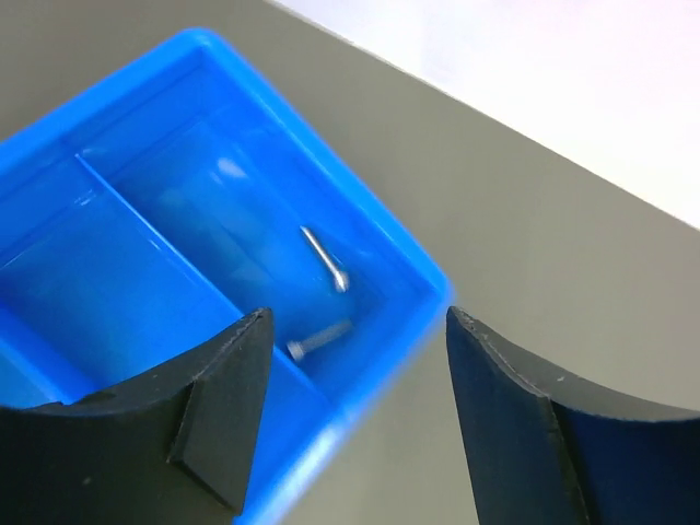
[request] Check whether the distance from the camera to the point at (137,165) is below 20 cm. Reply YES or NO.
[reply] NO
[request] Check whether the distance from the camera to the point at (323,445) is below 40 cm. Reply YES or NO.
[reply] YES
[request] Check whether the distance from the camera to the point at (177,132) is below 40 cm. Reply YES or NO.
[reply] YES
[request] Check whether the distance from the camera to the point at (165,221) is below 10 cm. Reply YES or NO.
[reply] NO
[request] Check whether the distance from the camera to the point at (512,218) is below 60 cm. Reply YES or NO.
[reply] YES
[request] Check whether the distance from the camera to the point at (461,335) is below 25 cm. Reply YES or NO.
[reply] YES
